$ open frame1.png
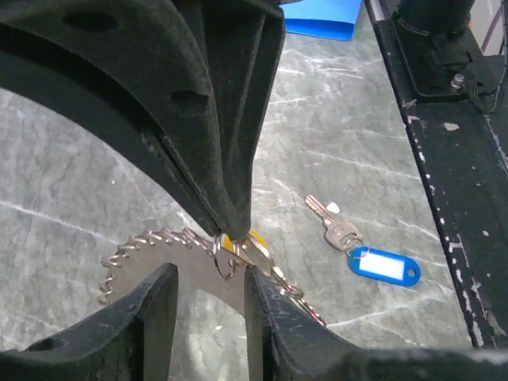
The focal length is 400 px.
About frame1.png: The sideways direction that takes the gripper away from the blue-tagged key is left.
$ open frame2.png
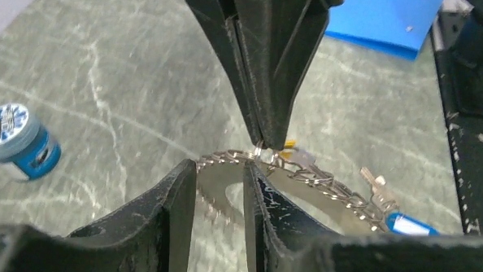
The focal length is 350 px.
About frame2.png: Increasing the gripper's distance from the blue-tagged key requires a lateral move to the left.
